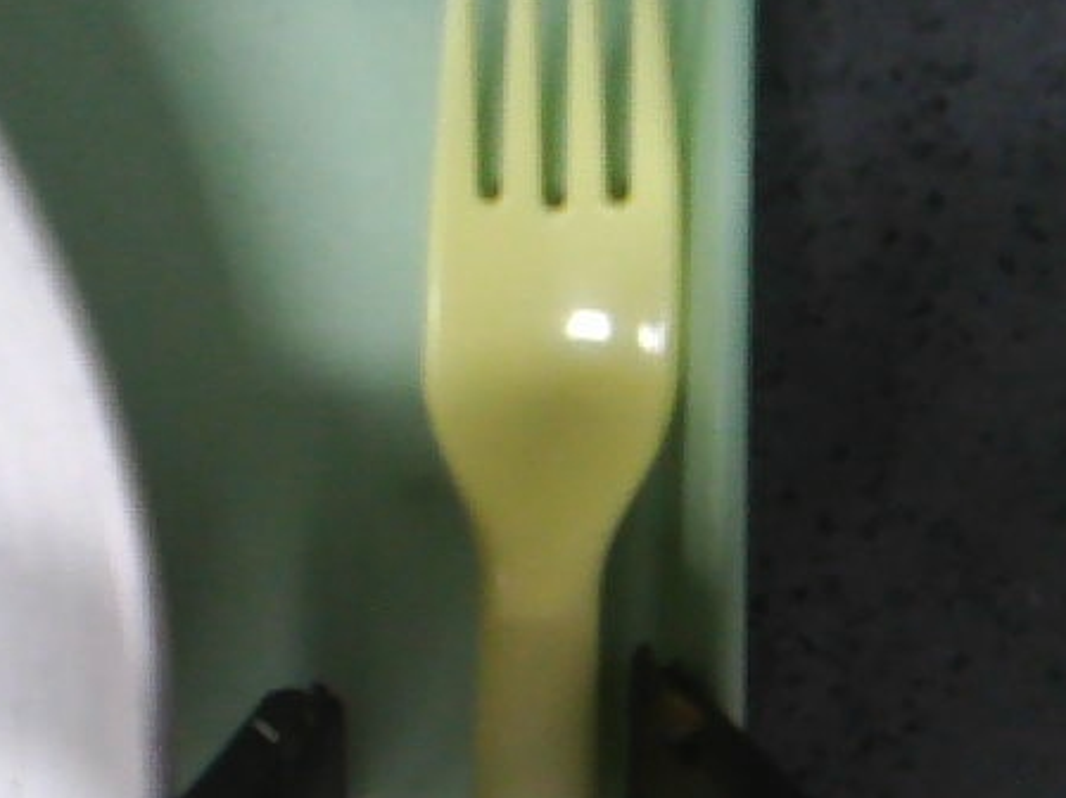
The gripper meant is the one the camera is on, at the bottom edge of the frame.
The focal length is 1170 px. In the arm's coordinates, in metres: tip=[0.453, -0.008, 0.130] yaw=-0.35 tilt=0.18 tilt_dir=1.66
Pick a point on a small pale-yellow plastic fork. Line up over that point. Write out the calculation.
Small pale-yellow plastic fork: pixel (551, 295)
Spot straight below the gripper: (487, 773)
Offset right in the picture ≈ 0.007 m
Offset up in the picture ≈ 0.047 m
Picture right, in the arm's axes = (cos(yaw), sin(yaw)) = (cos(-0.35), sin(-0.35)) = (0.939, -0.343)
Picture up, in the arm's axes = (-sin(yaw), cos(yaw)) = (0.343, 0.939)
Move = offset right × picture right + offset up × picture up = 0.007 × (0.939, -0.343) + 0.047 × (0.343, 0.939) = (0.023, 0.042) m
Goal = tip + move = (0.453, -0.008) + (0.023, 0.042) = (0.476, 0.034) m
Distance to move = √(0.023² + 0.042²) = 0.048 m
Lined up to begin with (within 0.02 m)? 0.048 ≥ 0.02, so no
